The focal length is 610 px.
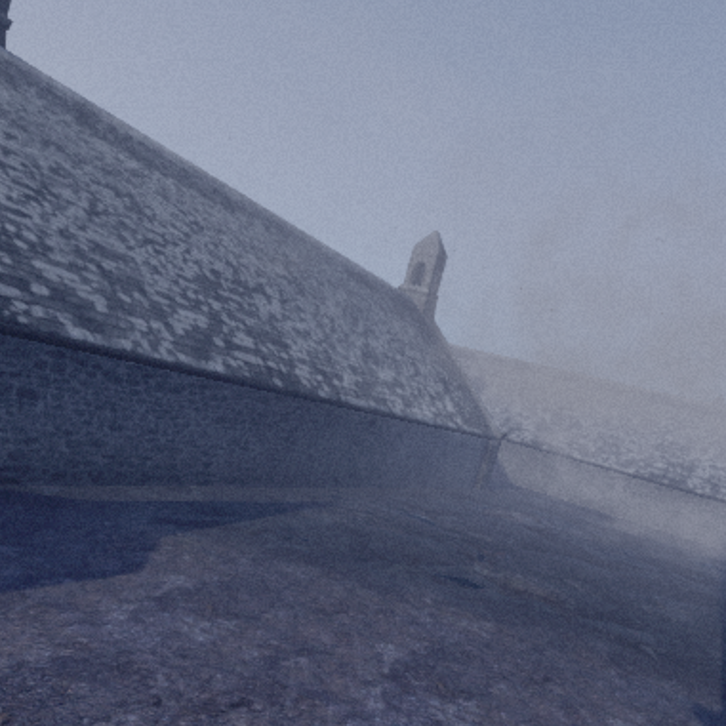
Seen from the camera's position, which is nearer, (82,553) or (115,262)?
(82,553)

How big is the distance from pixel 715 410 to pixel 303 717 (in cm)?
4161

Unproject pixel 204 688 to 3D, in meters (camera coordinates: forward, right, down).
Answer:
(6.33, -1.63, 3.42)

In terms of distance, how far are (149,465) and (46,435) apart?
2502mm

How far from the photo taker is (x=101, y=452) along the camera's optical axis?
538 inches

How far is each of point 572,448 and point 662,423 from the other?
22.4 ft

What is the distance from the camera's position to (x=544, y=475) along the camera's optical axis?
3881cm

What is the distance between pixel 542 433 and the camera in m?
40.3

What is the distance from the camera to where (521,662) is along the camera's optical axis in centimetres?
879

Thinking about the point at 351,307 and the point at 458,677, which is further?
the point at 351,307

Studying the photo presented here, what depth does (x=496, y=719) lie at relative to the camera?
6.83m

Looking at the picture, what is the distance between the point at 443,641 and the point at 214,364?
921 cm

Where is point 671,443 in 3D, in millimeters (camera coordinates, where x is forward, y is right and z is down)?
(37323, 20369, 5248)

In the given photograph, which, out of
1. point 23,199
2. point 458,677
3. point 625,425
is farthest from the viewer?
point 625,425

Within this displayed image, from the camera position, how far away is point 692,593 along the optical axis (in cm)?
1735

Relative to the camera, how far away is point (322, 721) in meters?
6.10

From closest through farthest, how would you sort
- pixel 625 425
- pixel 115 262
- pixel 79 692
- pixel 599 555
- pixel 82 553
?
pixel 79 692 → pixel 82 553 → pixel 115 262 → pixel 599 555 → pixel 625 425

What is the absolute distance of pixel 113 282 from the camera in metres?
14.8

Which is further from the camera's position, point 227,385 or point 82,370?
point 227,385

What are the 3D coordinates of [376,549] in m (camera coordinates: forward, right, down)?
(13.68, 0.34, 4.31)

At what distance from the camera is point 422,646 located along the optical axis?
8.59 metres

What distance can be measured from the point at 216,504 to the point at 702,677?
1088cm

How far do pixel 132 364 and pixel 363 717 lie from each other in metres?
9.71
